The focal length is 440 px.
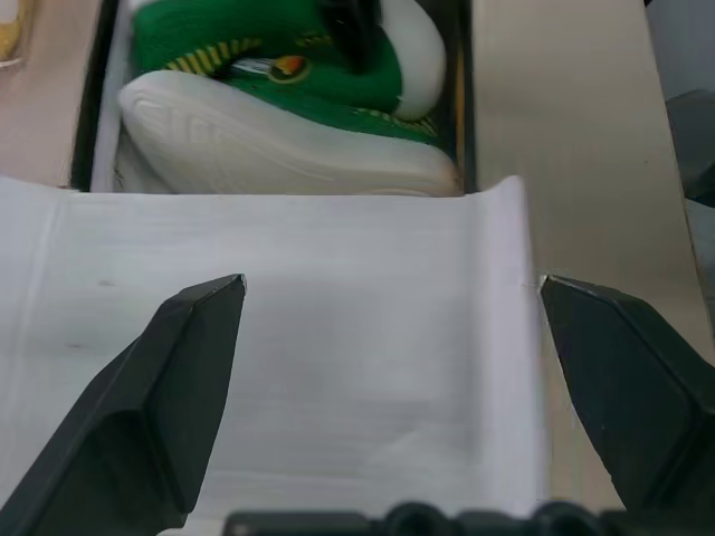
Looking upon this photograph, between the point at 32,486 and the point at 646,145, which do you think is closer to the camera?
the point at 32,486

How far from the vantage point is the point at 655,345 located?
0.066m

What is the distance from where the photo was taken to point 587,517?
52mm

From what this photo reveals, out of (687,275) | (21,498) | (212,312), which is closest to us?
(21,498)

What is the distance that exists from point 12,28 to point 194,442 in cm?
33.7

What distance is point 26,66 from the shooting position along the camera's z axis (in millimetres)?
267

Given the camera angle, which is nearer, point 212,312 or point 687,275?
point 212,312

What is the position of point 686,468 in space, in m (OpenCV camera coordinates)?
(0.046, 0.028, 0.061)

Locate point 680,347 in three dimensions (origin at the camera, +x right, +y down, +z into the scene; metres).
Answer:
(0.049, 0.012, 0.066)

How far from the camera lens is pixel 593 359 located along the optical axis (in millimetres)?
80

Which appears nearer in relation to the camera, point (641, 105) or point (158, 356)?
point (158, 356)

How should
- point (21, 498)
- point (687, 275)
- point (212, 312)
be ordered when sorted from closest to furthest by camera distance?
point (21, 498), point (212, 312), point (687, 275)

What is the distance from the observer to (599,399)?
79 mm

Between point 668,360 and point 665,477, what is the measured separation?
0.68 inches

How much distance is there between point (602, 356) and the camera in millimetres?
78

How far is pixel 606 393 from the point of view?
77 millimetres

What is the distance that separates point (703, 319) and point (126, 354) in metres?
0.221

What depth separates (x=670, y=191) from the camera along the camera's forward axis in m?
0.207

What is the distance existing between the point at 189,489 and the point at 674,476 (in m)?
0.073

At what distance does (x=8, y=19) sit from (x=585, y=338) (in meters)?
0.371

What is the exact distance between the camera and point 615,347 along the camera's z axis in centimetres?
7.4

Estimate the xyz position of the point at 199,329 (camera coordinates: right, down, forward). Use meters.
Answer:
(-0.027, 0.010, 0.073)
